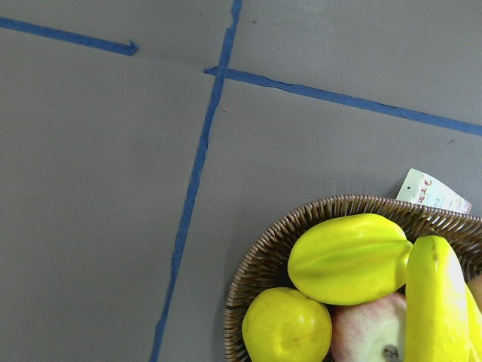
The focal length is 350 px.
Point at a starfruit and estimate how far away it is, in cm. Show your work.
Pixel: (349, 260)
Opposite edges: (287, 270), (410, 250)
Span in pixels = √((410 - 287)² + (270 - 250)²) = 125 px
Real span ≈ 9.9 cm
Distance from the camera = focal length · real span / span in pixels = 350 · 9.9 / 125 = 27.7 cm
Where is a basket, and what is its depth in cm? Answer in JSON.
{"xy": [261, 269], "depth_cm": 31.4}
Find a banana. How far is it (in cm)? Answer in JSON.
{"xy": [437, 312], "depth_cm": 24.1}
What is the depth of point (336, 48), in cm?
35.2
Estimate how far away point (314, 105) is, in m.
0.35
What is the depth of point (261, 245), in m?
0.30
